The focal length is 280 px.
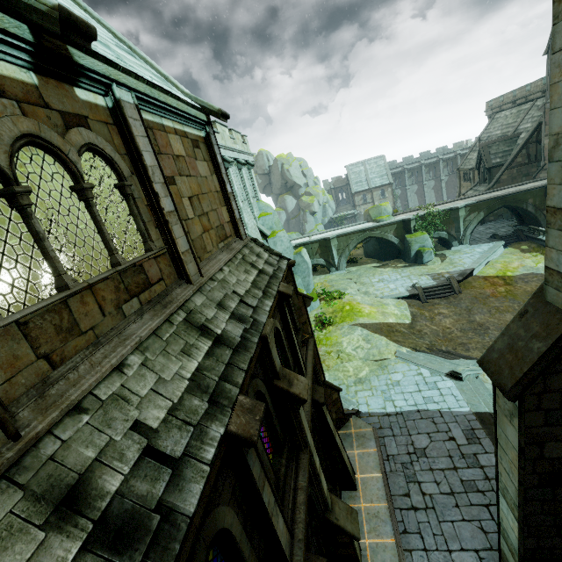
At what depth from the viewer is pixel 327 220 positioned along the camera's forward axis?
6469cm

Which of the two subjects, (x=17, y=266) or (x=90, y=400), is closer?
(x=90, y=400)

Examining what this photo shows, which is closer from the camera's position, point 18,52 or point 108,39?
point 18,52

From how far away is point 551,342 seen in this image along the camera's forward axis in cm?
482

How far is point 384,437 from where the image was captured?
43.9 feet

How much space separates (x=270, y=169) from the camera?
67.4 metres

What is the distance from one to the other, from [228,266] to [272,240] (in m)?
15.9

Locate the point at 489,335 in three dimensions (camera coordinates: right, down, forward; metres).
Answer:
(14.65, 3.85, 19.73)

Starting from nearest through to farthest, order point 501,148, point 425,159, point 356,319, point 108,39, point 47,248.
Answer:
point 47,248
point 108,39
point 356,319
point 501,148
point 425,159

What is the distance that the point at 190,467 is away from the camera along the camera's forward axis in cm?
324

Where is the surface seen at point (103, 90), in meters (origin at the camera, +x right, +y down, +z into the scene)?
(-3.02, -3.23, 4.78)

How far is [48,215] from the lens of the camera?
11297 millimetres

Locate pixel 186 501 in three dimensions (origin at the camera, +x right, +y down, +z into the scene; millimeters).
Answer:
(-988, 2312, 2941)

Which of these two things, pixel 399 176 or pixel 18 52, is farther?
pixel 399 176

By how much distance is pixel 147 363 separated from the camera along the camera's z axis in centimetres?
397

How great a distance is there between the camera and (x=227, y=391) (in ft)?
14.4

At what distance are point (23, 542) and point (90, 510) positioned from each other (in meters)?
0.45

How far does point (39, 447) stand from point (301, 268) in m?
23.6

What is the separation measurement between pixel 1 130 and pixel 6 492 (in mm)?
3594

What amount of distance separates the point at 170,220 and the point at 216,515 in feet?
16.4

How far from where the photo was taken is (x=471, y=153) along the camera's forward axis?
4678cm

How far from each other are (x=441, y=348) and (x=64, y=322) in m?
21.3

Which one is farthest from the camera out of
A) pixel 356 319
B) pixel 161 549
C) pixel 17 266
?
pixel 356 319
